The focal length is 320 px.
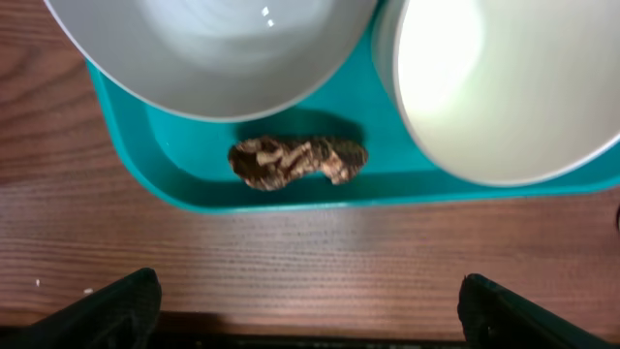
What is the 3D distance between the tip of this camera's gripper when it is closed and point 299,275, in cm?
13.3

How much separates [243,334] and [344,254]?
0.11 metres

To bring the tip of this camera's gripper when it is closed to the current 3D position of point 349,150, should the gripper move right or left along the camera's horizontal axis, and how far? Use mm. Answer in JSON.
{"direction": "right", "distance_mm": 21}

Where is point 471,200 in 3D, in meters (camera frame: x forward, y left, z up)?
(0.199, -0.102, -0.016)

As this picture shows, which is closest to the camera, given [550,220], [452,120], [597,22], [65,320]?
[65,320]

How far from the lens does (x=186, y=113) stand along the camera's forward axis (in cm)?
12.5

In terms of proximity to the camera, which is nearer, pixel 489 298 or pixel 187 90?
pixel 489 298

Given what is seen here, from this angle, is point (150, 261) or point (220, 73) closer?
point (220, 73)

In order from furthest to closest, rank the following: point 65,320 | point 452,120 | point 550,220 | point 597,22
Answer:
point 550,220 → point 452,120 → point 597,22 → point 65,320

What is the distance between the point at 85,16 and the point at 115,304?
0.11 m

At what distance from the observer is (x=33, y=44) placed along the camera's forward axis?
0.16m

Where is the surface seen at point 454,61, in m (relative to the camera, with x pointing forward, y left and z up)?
(0.155, -0.071, 0.056)

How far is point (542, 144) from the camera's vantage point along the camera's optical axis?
0.10m

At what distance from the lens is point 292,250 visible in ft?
0.70

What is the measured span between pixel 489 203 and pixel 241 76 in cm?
16.8

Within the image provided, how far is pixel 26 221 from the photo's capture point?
20.3 centimetres

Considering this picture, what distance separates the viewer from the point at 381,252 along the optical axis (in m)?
0.21

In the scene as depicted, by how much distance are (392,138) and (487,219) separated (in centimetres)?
9.0

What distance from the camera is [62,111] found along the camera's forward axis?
0.569ft

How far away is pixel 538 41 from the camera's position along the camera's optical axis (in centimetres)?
12.3

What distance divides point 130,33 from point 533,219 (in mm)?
250

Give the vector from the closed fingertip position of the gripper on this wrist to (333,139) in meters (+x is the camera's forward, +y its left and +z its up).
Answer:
(0.068, -0.013, 0.052)

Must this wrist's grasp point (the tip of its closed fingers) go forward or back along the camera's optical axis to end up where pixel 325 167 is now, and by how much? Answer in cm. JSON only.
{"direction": "forward", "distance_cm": 6.8}

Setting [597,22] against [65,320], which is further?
[597,22]

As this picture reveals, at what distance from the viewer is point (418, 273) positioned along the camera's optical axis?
222 millimetres

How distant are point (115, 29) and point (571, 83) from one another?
17.3 centimetres

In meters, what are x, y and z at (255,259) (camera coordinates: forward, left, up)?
(0.216, 0.038, -0.058)
